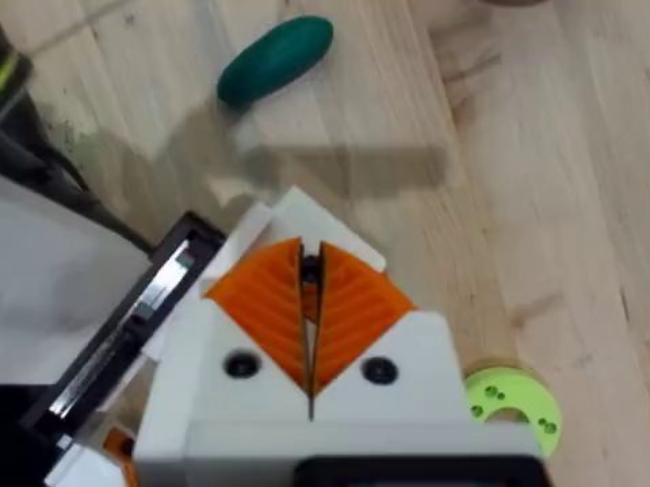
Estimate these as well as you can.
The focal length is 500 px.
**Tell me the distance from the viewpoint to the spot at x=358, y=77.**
34.8 centimeters or so.

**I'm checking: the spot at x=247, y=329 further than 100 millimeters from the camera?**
yes

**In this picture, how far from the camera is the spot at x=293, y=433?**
Maybe 9.6 centimeters.

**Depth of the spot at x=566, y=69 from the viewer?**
The depth is 35.9 centimeters.

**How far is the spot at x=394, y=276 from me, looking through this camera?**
It's roughly 37.2 centimeters from the lens.

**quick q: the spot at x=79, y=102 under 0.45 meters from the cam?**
yes

